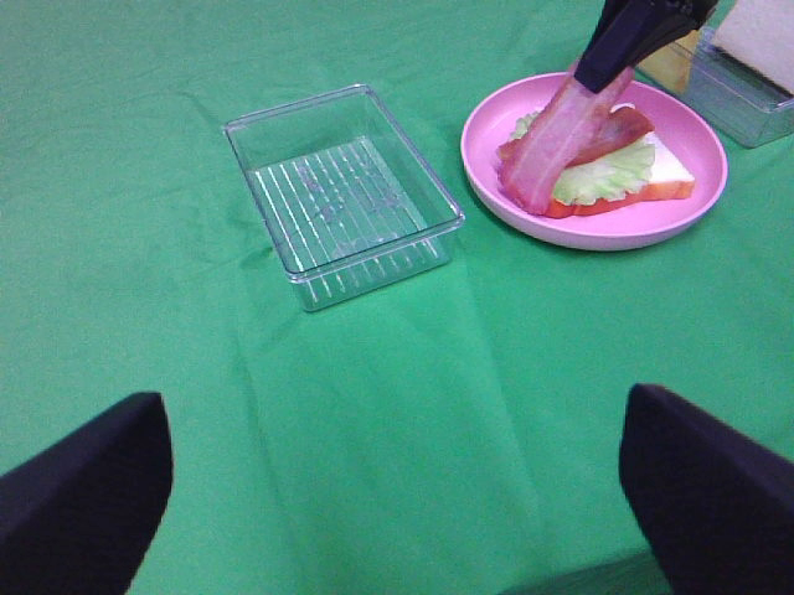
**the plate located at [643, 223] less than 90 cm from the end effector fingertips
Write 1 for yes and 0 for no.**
1

